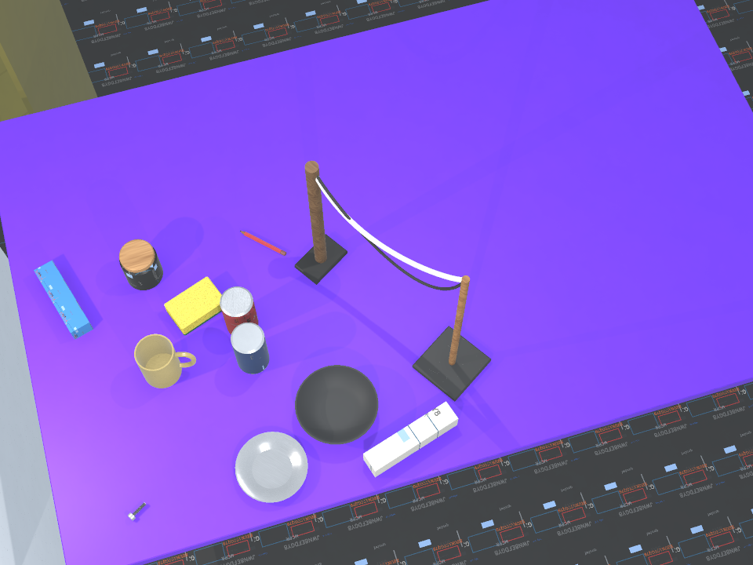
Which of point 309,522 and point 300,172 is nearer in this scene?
point 300,172

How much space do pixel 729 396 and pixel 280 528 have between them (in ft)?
4.186

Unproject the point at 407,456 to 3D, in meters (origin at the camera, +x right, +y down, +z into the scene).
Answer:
(0.061, 0.341, 2.235)

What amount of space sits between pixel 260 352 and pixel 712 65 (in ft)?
4.116

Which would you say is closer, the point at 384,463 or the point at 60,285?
the point at 384,463

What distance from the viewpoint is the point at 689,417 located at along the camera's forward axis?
10.207 feet

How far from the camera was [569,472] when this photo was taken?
3046 millimetres

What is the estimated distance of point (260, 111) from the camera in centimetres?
257.7

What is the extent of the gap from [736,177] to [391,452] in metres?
0.993

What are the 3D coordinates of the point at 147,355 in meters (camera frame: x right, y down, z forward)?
(-0.463, 0.148, 2.299)

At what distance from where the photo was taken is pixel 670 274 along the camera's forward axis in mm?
2405

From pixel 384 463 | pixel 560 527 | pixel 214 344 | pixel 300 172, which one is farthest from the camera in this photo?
pixel 560 527

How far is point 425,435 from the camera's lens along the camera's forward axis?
7.255 feet

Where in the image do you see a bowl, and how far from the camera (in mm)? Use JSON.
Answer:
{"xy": [336, 404], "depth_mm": 2280}

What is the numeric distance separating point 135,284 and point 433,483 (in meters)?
1.077

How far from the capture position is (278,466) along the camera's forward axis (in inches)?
87.66

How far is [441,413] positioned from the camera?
223.0 centimetres

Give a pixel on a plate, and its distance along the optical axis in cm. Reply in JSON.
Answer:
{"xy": [271, 467], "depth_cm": 222.6}

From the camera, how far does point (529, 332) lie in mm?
2350
